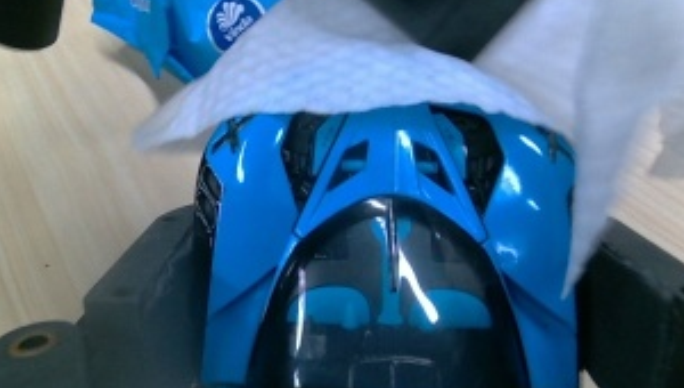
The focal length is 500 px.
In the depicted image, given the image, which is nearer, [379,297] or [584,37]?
[379,297]

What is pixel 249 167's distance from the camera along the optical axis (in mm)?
76

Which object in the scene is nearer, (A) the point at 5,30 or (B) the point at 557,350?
(B) the point at 557,350

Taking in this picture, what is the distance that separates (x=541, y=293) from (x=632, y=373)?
0.70 inches

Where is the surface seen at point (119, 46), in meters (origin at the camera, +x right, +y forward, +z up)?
(-0.152, 0.338, 0.101)

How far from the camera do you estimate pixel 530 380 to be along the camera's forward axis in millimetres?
69

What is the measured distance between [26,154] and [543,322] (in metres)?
0.294

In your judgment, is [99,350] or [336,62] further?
[336,62]

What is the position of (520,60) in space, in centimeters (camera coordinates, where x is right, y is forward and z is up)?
(2.8, 7.9, 2.1)

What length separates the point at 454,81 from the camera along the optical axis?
7.8 centimetres

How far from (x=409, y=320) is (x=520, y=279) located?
17mm

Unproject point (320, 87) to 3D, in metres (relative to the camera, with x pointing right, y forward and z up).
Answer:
(-0.003, 0.079, 0.017)

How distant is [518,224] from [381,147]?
0.075ft

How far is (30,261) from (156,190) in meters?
0.065

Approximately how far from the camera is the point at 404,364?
0.068 m

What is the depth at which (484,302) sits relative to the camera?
0.070 meters

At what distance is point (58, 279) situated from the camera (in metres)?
0.218

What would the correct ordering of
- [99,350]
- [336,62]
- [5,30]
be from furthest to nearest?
[5,30] → [336,62] → [99,350]

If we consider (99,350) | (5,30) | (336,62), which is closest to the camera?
(99,350)

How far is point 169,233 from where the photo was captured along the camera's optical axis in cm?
7.9

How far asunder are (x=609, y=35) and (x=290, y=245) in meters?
0.070

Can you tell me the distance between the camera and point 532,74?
7.8cm

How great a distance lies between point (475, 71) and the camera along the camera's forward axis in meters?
0.079
